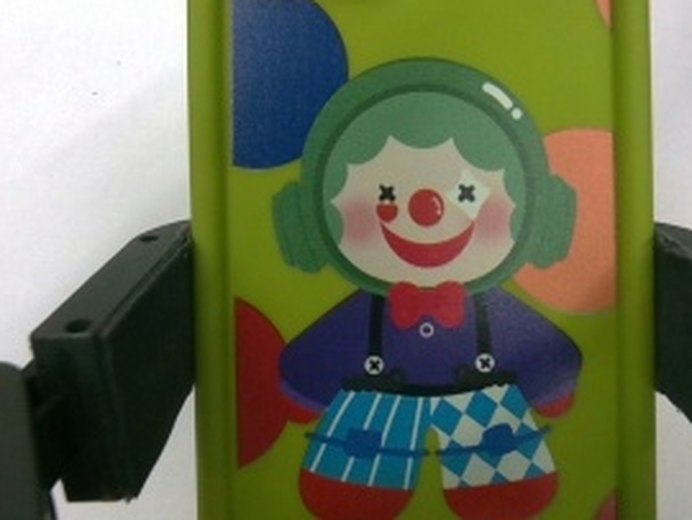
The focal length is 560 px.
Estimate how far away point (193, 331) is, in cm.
8.3
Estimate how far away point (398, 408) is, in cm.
8.3
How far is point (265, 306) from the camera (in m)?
0.083
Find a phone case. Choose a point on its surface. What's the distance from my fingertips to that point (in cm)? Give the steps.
Where the fingertips would meet: pixel (419, 249), depth ~ 11.4 cm
Phone case: pixel (421, 124), depth ~ 8.2 cm
Ahead = object depth - fingertip depth = 8.2 - 11.4 = -3.2 cm
Right of the fingertips ~ -0.2 cm
Down from the fingertips ~ -2.1 cm
Total distance = sqrt(ahead**2 + right**2 + down**2) = sqrt((-3.2)**2 + (-0.2)**2 + (-2.1)**2) = 3.8 cm
